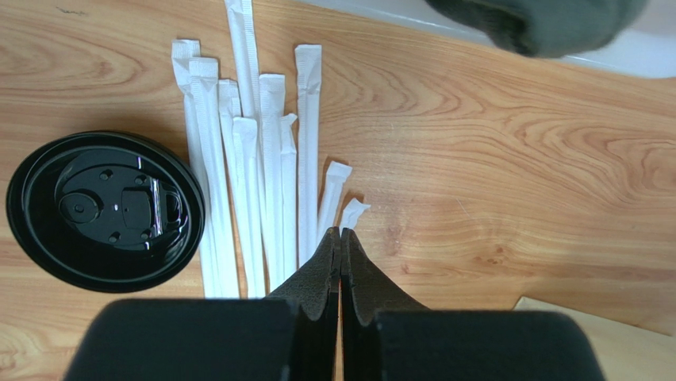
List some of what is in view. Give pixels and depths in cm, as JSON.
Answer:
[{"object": "wrapped straws", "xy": [262, 159], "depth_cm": 20.8}, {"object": "loose black lid", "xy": [103, 210], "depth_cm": 19.3}]

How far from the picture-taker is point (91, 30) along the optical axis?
0.562 feet

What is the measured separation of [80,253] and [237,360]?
0.215m

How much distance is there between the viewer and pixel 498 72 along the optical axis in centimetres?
21.6

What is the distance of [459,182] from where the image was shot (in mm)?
241

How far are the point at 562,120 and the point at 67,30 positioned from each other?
30.0 cm

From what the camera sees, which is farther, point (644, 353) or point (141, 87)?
point (644, 353)

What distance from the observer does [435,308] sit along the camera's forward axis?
0.929 ft

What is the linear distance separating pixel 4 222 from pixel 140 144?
10.7 cm

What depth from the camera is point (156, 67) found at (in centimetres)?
18.2

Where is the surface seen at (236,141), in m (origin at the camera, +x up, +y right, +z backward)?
(0.030, -0.062, -0.200)

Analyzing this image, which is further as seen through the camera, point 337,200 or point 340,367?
point 337,200

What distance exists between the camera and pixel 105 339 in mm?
31

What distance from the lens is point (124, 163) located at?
0.188 m

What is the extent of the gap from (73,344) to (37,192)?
0.419 feet

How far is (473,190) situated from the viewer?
0.806ft

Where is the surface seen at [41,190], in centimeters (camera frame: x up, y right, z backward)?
(0.1, -15.6, -17.5)

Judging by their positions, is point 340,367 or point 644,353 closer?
point 340,367
